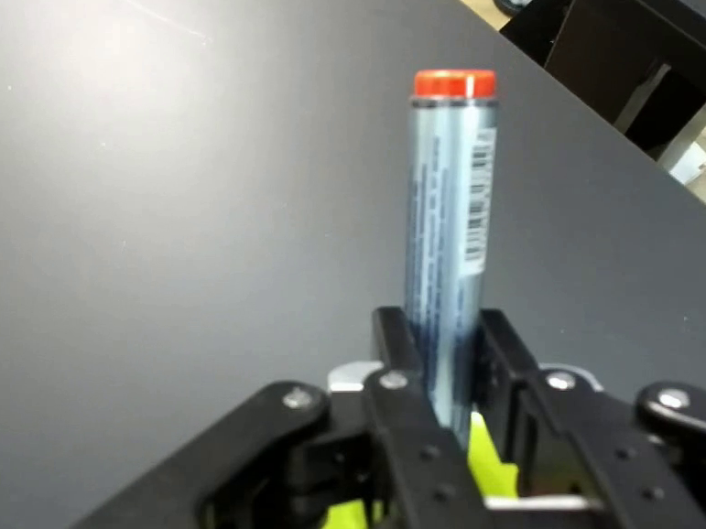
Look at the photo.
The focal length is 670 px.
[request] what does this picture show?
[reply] a black robot gripper is holding a silvery marker with a red end over a dark grey surface.
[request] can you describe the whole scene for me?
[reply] a black gripper with metal screws holds a silvery marker upright, with its red end at the top and a barcode on its side. behind it is a plain dark grey surface with a bright patch of glare on the left. some dark objects are partly visible past the edge at the top right, and there are bits of bright yellow-green down by the gripper.
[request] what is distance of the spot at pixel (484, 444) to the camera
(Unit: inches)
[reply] 8.4 in
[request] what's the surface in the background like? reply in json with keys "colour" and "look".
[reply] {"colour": "dark grey", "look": "smooth and plain, with some glare"}
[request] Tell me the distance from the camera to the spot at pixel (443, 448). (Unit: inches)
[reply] 3.9 in
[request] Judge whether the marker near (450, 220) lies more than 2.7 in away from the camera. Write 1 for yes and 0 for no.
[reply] 1
